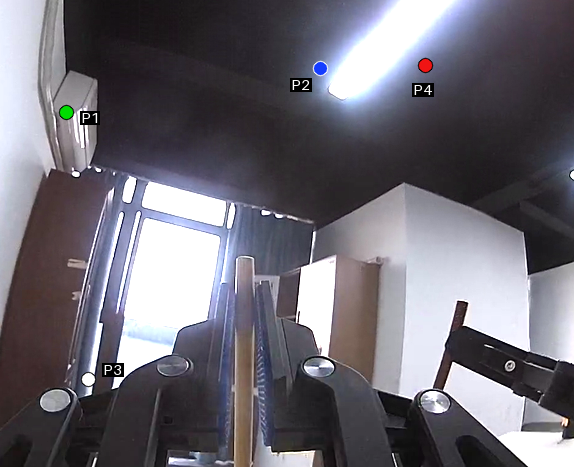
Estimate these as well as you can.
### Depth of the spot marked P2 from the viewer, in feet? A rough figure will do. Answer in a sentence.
Measured from the camera, the spot marked P2 is 7 ft away.

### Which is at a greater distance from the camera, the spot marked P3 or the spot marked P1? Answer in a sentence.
Out of the spot marked P3 and the spot marked P1, the one further from the camera is the spot marked P3.

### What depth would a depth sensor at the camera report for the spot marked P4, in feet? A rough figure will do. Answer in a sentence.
The spot marked P4 sits 7 ft from the camera.

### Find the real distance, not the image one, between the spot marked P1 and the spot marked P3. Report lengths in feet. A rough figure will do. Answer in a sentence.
The straight-line distance between the spot marked P1 and the spot marked P3 is 7 ft.

